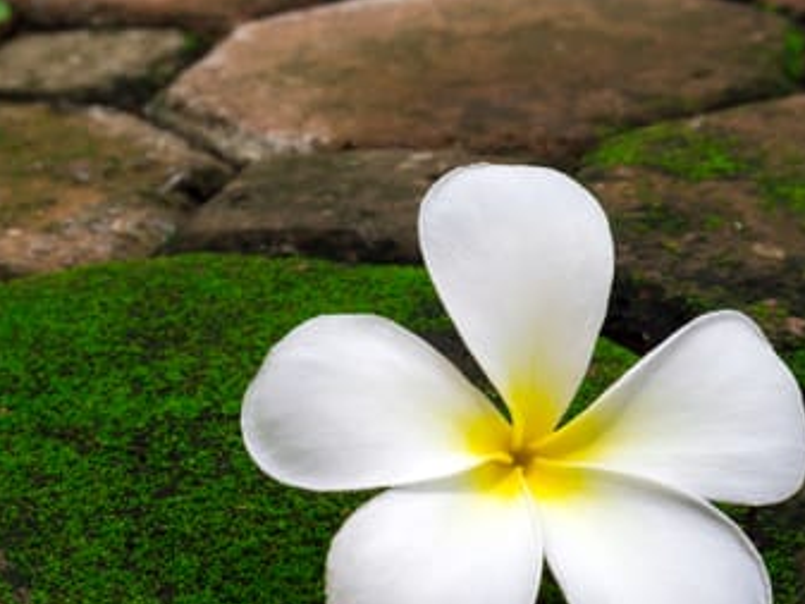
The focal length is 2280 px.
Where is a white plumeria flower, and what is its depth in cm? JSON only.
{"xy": [533, 461], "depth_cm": 30.2}
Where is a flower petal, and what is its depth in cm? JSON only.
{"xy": [521, 280], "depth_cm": 30.1}
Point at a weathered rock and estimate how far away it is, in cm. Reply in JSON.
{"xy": [476, 70], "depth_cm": 52.7}
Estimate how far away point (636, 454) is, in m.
0.298
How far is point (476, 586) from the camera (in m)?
0.284
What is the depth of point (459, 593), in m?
0.284
